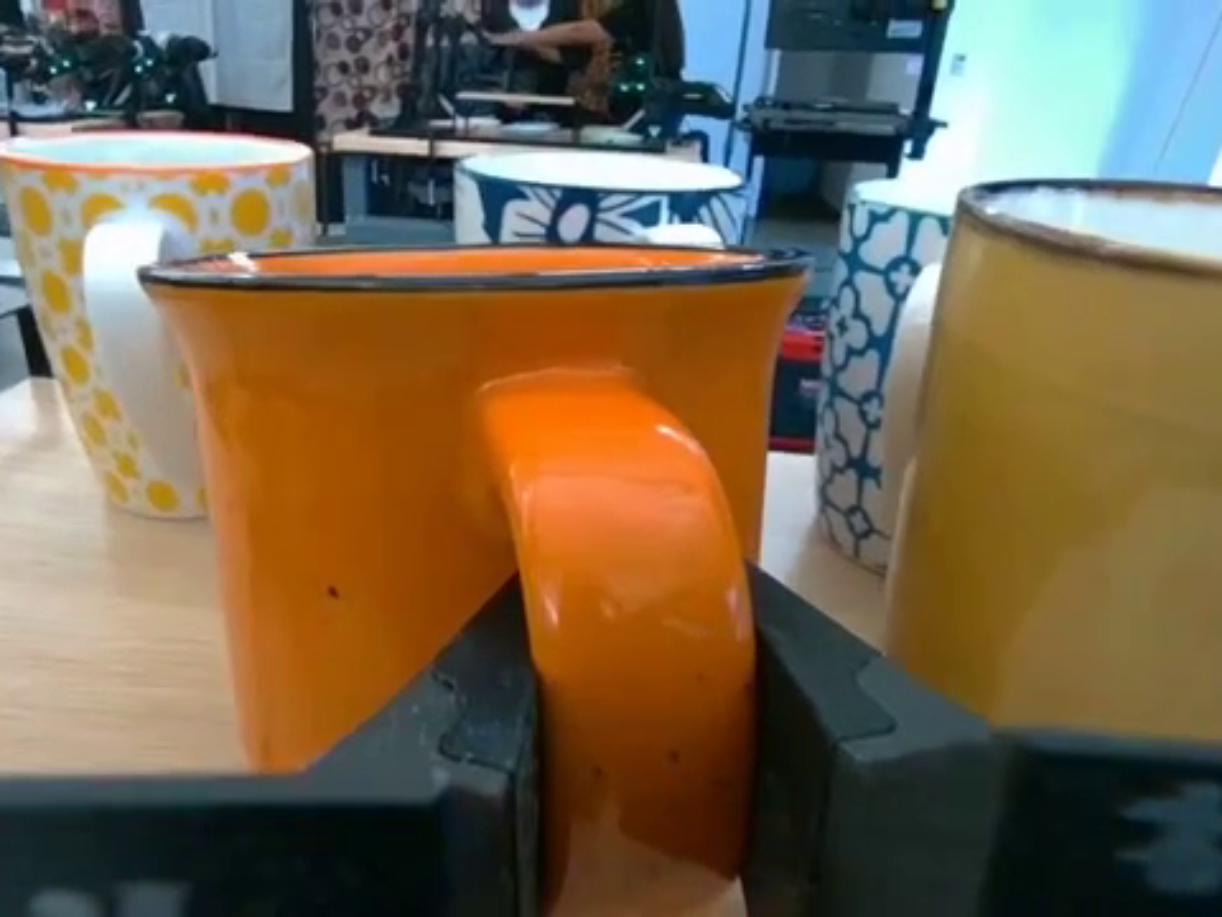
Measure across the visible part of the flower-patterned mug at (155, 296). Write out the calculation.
True span: about 12.4 cm
Endpoints: (155, 133), (155, 515)
Span in the image = 515 - 133 = 382 px
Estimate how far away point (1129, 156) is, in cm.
388.7
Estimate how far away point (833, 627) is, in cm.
8.3
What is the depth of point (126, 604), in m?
0.219
